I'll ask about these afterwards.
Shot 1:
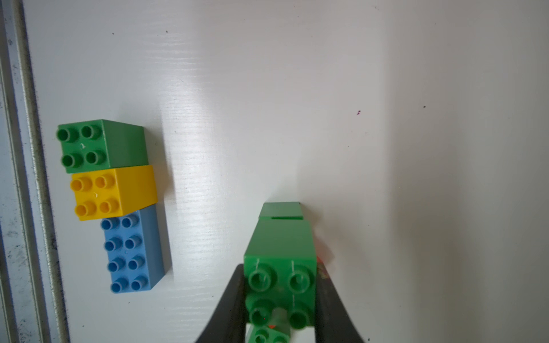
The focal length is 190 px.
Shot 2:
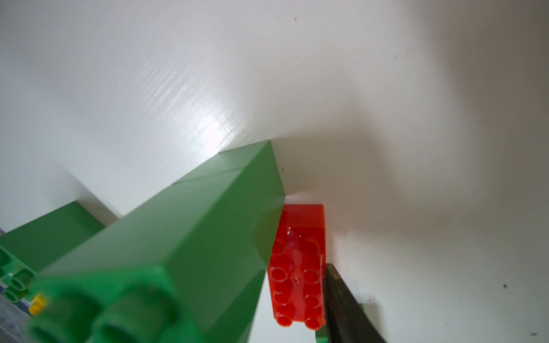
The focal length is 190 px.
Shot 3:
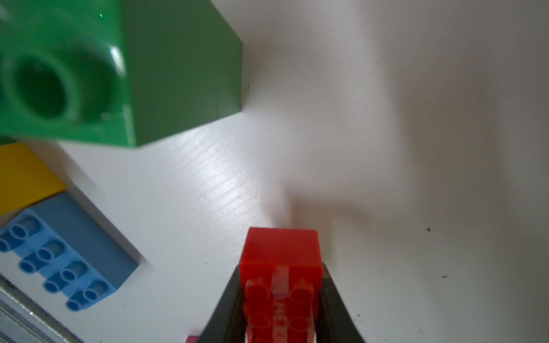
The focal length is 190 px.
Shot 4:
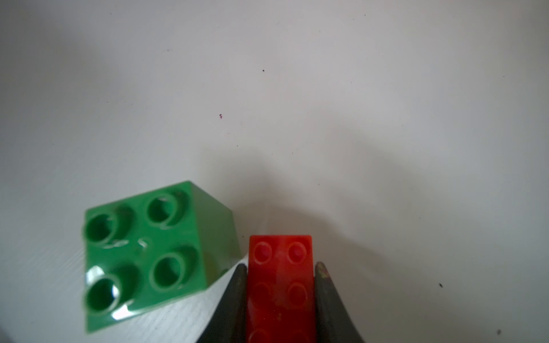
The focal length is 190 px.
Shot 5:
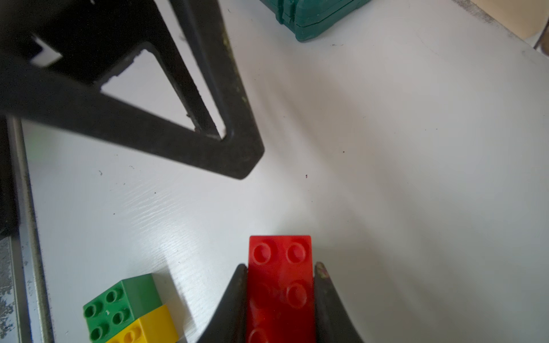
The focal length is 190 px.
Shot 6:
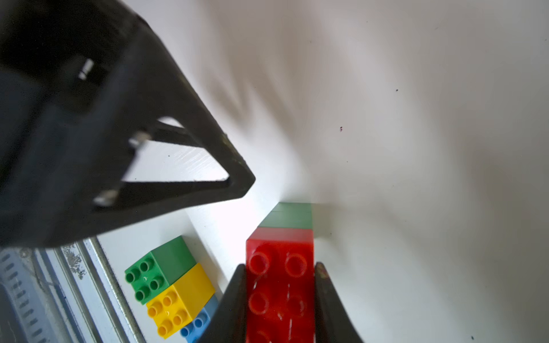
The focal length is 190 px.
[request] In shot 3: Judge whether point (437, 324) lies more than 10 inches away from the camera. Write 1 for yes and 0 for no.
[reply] 0
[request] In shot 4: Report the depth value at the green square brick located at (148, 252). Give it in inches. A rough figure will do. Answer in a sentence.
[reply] Looking through the camera, the green square brick located at (148, 252) is about 2 inches away.
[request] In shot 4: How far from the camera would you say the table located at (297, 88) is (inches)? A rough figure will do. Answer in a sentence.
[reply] The picture puts the table located at (297, 88) at a depth of 7 inches.
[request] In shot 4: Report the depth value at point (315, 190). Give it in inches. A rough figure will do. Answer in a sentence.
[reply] Measured from the camera, point (315, 190) is 6 inches away.
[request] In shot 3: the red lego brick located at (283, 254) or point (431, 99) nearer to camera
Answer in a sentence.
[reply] Looking at the red lego brick located at (283, 254) and point (431, 99), what sits nearer the lens is the red lego brick located at (283, 254).
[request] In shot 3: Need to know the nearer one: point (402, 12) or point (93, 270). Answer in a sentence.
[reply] Of point (402, 12) and point (93, 270), the one in front from the camera's view is point (402, 12).
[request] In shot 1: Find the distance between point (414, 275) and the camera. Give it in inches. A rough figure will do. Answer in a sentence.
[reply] Looking through the camera, point (414, 275) is about 7 inches away.
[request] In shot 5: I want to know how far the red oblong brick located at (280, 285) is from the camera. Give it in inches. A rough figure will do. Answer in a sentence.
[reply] The depth of the red oblong brick located at (280, 285) is 3 inches.
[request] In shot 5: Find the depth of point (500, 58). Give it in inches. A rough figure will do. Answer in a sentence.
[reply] In camera coordinates, point (500, 58) has a depth of 12 inches.
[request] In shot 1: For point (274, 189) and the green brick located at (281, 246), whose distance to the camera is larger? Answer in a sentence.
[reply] Of point (274, 189) and the green brick located at (281, 246), the camera is farther from point (274, 189).
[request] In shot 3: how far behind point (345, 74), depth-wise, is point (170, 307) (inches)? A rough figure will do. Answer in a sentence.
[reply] From the viewpoint, point (170, 307) is farther than point (345, 74) by approximately 2 inches.
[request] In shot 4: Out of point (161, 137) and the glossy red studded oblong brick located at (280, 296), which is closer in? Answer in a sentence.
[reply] Looking at point (161, 137) and the glossy red studded oblong brick located at (280, 296), the camera sits closer to the glossy red studded oblong brick located at (280, 296).
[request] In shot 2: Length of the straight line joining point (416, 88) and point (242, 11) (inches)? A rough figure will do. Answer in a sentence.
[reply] In the real scene, point (416, 88) and point (242, 11) are separated by 3 inches, point to point.
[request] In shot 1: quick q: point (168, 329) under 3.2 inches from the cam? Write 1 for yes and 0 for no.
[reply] 0
